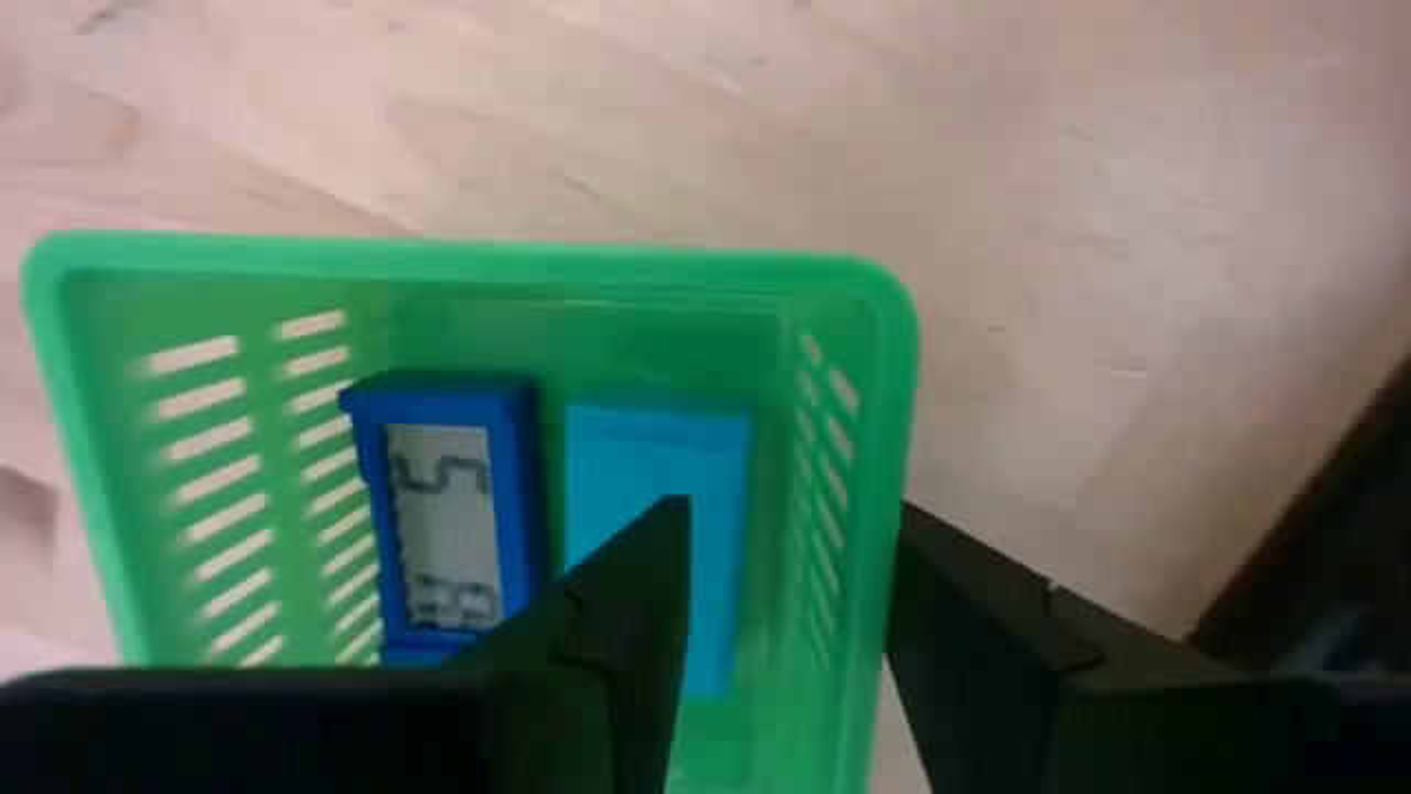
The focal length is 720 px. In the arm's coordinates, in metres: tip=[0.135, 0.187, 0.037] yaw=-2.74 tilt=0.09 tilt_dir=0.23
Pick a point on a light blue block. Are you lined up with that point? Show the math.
Light blue block: pixel (671, 477)
Spot straight below the gripper: (779, 431)
Gap right in the image ≈ -0.019 m
Gap up in the image ≈ -0.002 m
Image right, in the arm's axes = (cos(yaw), sin(yaw)) = (cos(-2.74), sin(-2.74)) = (-0.920, -0.391)
Image up, in the arm's axes = (-sin(yaw), cos(yaw)) = (0.391, -0.920)
Move = gap right · image right + gap up · image up = -0.019 · (-0.920, -0.391) + (-0.002) · (0.391, -0.920) = (0.017, 0.009) m
Goal = tip + move = (0.135, 0.187) + (0.017, 0.009) = (0.152, 0.196) m
Distance to move = √(0.017² + 0.009²) = 0.019 m
Lined up (within 0.02 m)? 0.019 < 0.02, so yes
